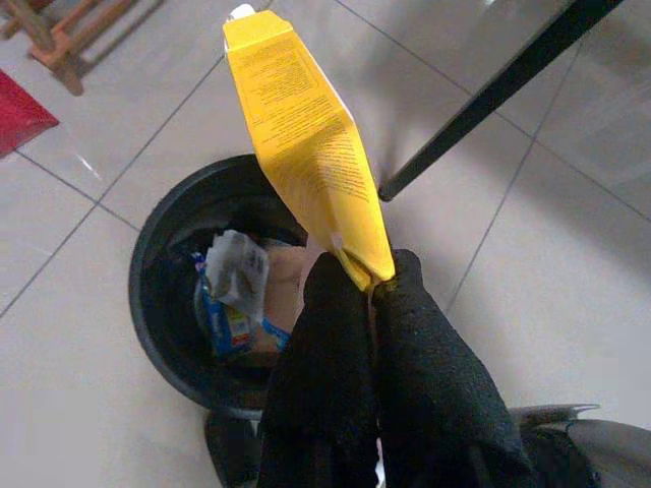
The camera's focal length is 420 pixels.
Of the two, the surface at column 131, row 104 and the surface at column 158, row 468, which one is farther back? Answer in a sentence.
Of the surface at column 131, row 104 and the surface at column 158, row 468, the one sitting further away is the surface at column 131, row 104.
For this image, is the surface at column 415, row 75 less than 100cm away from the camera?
Yes.
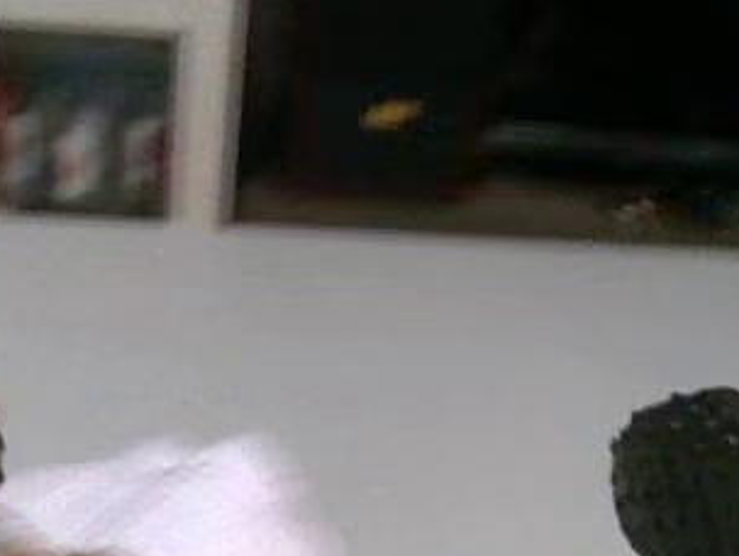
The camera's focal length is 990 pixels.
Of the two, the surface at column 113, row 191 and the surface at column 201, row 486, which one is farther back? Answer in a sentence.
Of the surface at column 113, row 191 and the surface at column 201, row 486, the one sitting further away is the surface at column 113, row 191.
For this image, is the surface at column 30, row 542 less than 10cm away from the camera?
No.
